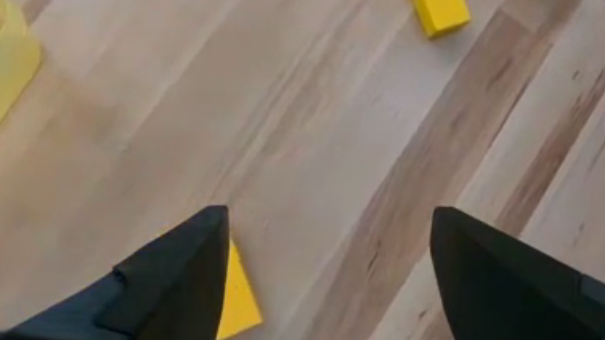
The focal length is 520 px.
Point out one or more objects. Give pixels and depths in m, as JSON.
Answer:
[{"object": "small yellow block", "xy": [236, 295], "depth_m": 0.285}]

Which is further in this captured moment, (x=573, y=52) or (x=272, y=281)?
(x=573, y=52)

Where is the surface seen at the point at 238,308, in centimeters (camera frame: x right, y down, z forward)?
(-3.5, 7.5, 28.5)

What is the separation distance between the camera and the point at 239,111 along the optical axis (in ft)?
1.005

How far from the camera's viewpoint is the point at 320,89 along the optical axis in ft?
1.028

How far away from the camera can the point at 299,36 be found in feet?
1.032

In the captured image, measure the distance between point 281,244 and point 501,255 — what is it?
226 mm

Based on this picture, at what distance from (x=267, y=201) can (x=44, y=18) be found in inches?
6.68

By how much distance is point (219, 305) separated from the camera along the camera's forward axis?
98mm

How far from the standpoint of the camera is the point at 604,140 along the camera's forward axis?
0.334m

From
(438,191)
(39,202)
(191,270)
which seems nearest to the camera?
(191,270)

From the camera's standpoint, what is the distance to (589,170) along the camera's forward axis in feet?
1.084

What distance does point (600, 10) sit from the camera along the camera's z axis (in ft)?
1.120

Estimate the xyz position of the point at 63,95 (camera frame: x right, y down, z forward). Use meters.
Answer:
(-0.138, -0.043, 0.295)

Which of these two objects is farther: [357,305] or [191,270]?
[357,305]

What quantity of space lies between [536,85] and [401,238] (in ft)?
0.433

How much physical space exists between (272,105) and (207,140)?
0.043 m

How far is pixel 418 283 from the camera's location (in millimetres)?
311
